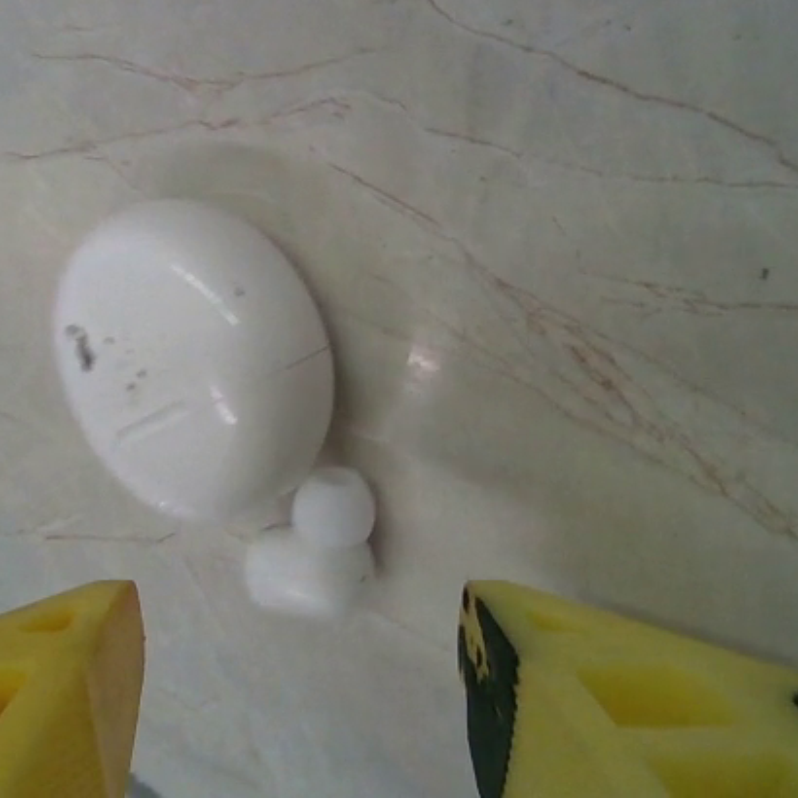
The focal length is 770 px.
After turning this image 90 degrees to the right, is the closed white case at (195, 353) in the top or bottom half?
top
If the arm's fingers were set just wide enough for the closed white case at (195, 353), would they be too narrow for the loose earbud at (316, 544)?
no
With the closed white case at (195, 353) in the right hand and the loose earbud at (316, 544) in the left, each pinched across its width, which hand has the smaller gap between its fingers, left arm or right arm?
left arm
